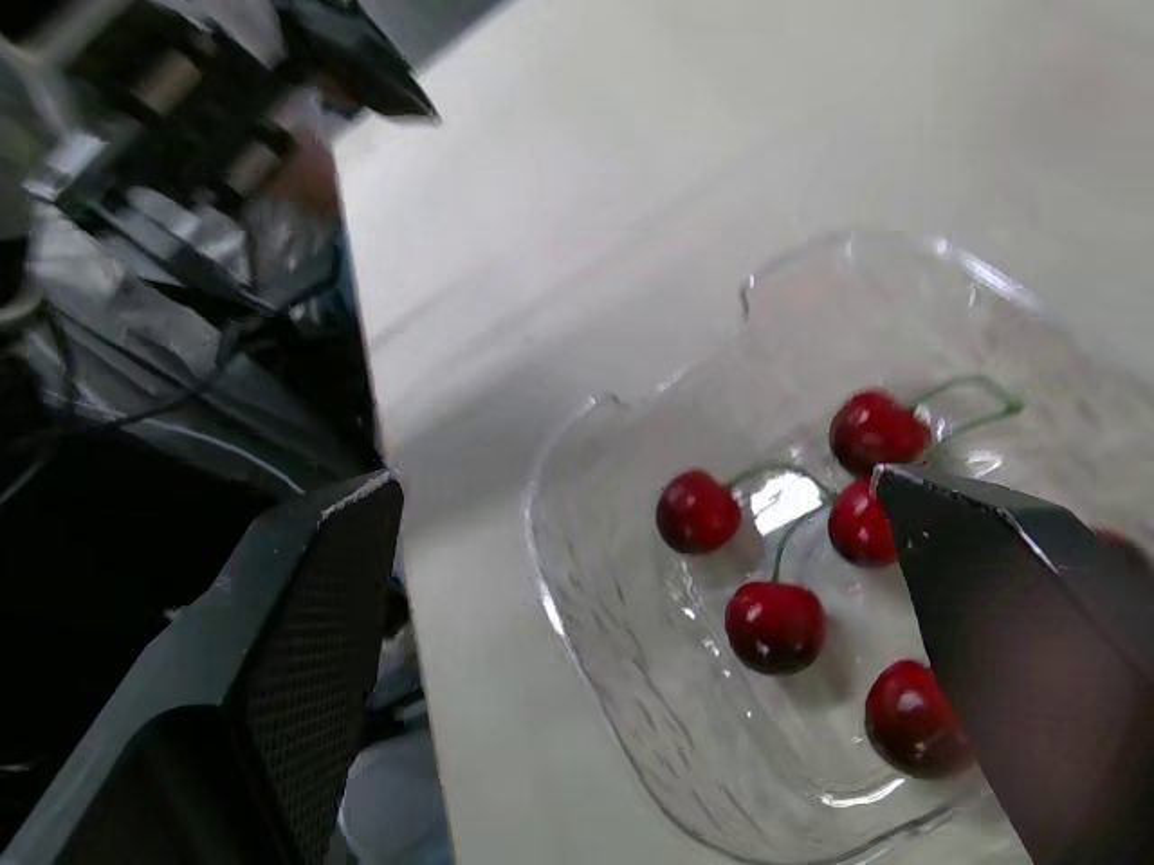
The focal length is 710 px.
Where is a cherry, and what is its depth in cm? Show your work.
Location: (776, 620)
Edges: (725, 628), (824, 628)
Span in pixels = 824 - 725 = 99 px
Real span ≈ 3.1 cm
Distance = focal length · real span / span in pixels = 710 · 3.1 / 99 = 22.2 cm
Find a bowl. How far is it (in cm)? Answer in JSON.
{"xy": [754, 761], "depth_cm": 22.6}
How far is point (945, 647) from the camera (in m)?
0.084
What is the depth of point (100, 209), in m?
0.225
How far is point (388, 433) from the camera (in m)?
0.408
